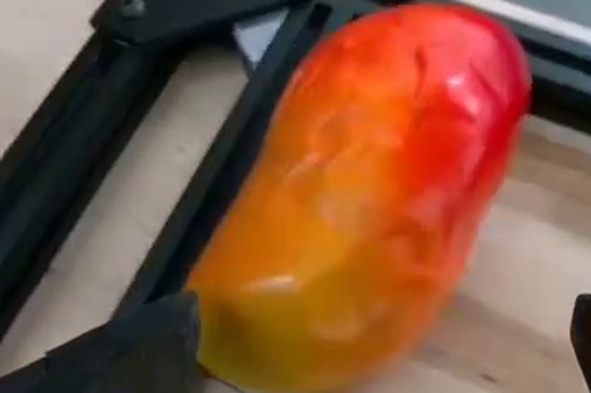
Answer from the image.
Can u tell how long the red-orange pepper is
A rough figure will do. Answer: roughly 0.11 meters
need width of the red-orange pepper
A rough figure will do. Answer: roughly 0.06 meters
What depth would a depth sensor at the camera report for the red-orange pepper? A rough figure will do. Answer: roughly 0.12 meters
